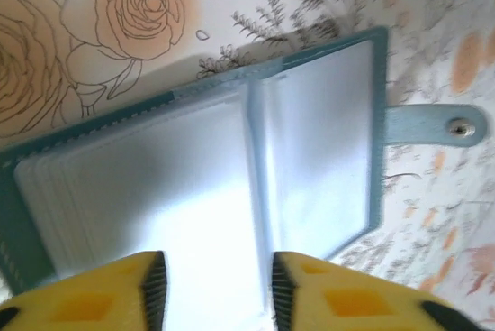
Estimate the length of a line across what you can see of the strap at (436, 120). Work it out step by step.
Actual size ≈ 1.9 cm
Endpoints: (436, 143), (437, 104)
Size in the image = √((437 − 436)² + (143 − 104)²) = 39 px
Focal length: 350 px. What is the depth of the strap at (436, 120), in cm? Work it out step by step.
Distance from the camera = focal length × actual size / size in the image = 350 × 1.9 / 39 = 17.1 cm
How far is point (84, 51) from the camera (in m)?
0.090
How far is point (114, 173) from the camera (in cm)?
9.2
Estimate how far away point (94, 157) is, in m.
0.088
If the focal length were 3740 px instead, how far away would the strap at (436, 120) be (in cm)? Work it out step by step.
Distance from the camera = focal length × actual size / size in the image = 3740 × 1.9 / 39 = 182.2 cm
